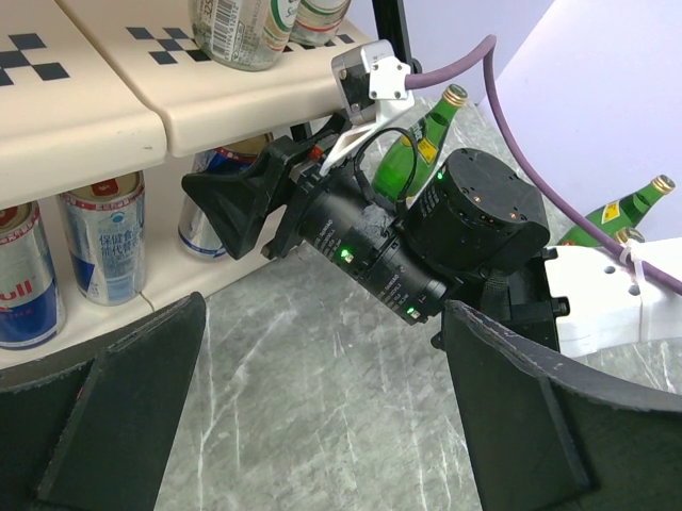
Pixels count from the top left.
**Question:** If the lens is focused on the bottle @ x=429, y=130, should I tell the photographer to turn the focus farther or nearer to sharpen the top tier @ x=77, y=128?
A. farther B. nearer
**Answer:** B. nearer

**Question:** Explaining to a person looking back at the camera: is the bottle @ x=429, y=130 on their right or left relative to the top tier?
A. left B. right
**Answer:** A. left

**Question:** Would moving the bottle @ x=429, y=130 a bit to the left, as the camera sees it, bring it sideways closer to the top tier?
A. no B. yes
**Answer:** B. yes

